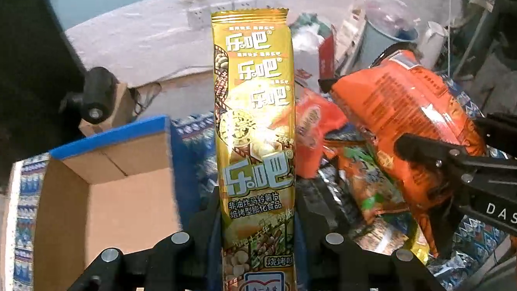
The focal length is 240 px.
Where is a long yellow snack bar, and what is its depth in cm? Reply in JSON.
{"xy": [253, 51], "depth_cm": 10.8}
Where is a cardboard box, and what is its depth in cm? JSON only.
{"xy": [122, 188], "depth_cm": 34.8}
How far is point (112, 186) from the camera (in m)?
0.35
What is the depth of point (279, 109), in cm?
10.4
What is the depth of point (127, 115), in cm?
87.8
